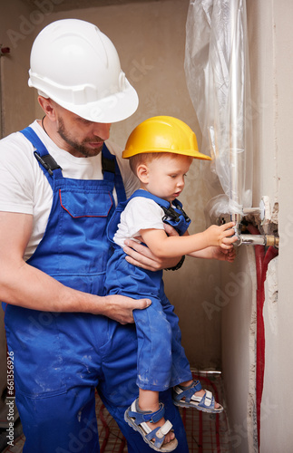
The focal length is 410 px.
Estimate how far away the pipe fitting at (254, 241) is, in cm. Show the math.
Edges: (237, 239), (279, 241)
True span ≈ 12.1 cm
Apparent span = √((279 - 237)² + (241 - 239)²) = 42 px
Distance = focal length × true span / apparent span = 410 × 12.1 / 42 = 118.1 cm
